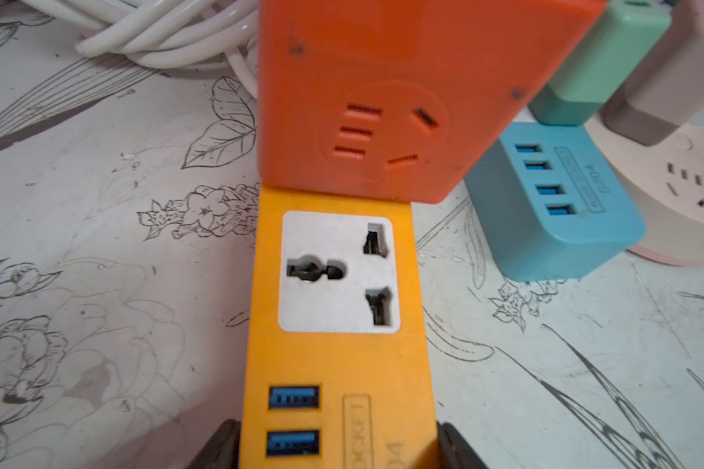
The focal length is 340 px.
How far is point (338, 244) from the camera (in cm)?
9.3
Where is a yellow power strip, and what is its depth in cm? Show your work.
Pixel: (338, 352)
Edges: (246, 370), (430, 370)
Size in the image = 430 − 246 = 184 px
Actual size ≈ 4.5 cm
Depth = focal length × actual size / size in the image = 340 × 4.5 / 184 = 8.3 cm
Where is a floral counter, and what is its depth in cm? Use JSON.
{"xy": [56, 320], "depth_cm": 11.4}
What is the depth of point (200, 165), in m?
0.15
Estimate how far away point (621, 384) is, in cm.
13.2
